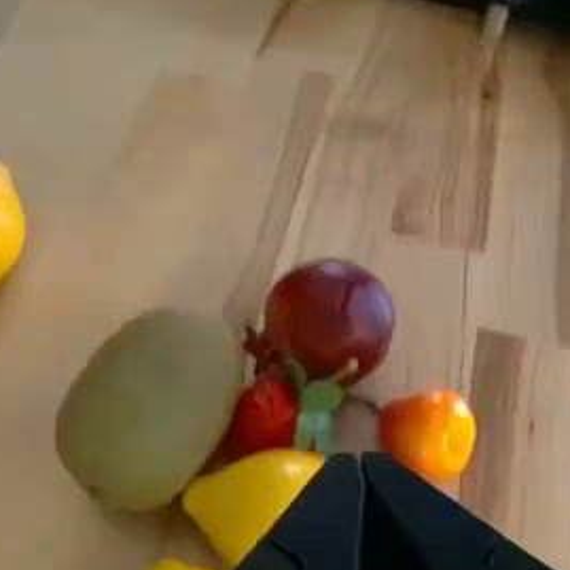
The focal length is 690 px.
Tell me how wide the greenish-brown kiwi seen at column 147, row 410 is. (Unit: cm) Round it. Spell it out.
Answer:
Five centimetres
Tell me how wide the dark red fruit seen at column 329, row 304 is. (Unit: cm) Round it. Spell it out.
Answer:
Five centimetres
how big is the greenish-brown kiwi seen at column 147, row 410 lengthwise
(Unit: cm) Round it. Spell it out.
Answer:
Seven centimetres
